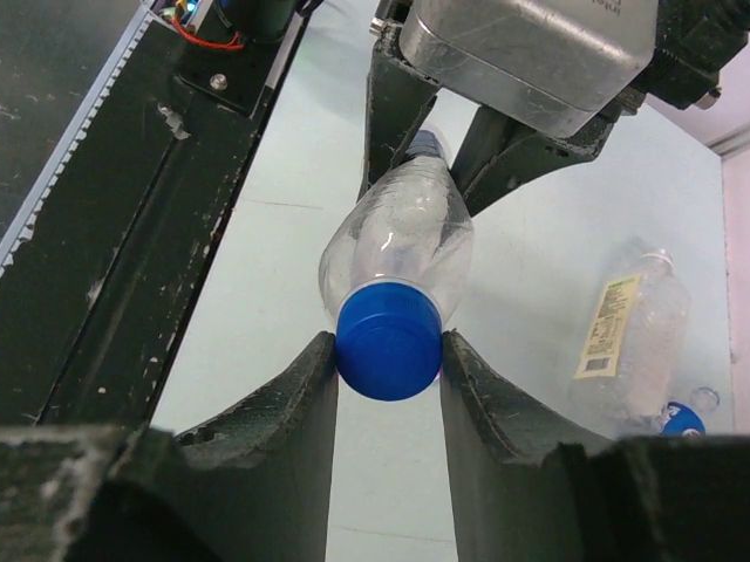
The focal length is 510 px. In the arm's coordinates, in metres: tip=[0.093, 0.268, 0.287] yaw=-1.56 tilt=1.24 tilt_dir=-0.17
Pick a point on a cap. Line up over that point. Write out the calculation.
Cap: pixel (388, 341)
Spot straight below the gripper: (388, 342)
Error right in the image ≈ -0.008 m
Error up in the image ≈ -0.003 m
Image right, in the arm's axes = (cos(yaw), sin(yaw)) = (cos(-1.56), sin(-1.56)) = (0.011, -1.000)
Image up, in the arm's axes = (-sin(yaw), cos(yaw)) = (1.000, 0.011)
Move = error right × image right + error up × image up = -0.008 × (0.011, -1.000) + (-0.003) × (1.000, 0.011) = (-0.003, 0.008) m
Target = tip + move = (0.093, 0.268) + (-0.003, 0.008) = (0.090, 0.276) m
Distance to move = √((-0.003)² + 0.008²) = 0.009 m
Lined up to begin with (within 0.02 m)? 0.009 < 0.02, so yes
